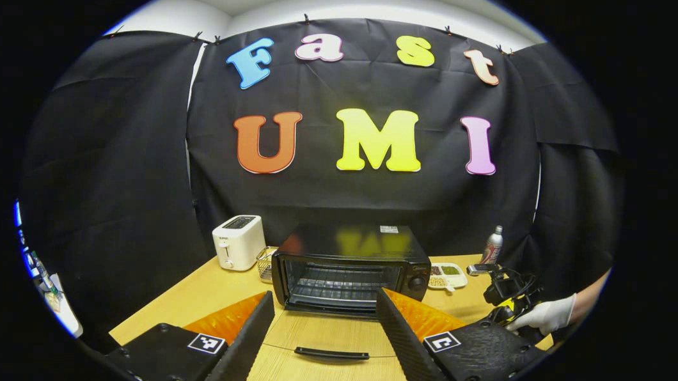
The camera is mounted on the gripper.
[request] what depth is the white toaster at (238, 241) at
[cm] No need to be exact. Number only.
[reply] 56
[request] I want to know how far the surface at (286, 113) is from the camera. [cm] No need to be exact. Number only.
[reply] 79
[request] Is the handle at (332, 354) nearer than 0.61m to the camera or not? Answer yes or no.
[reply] yes
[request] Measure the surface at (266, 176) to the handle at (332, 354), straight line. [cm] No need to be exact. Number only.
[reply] 75
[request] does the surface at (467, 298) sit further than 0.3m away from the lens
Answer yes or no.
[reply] yes
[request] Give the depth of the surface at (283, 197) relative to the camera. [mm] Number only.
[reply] 823
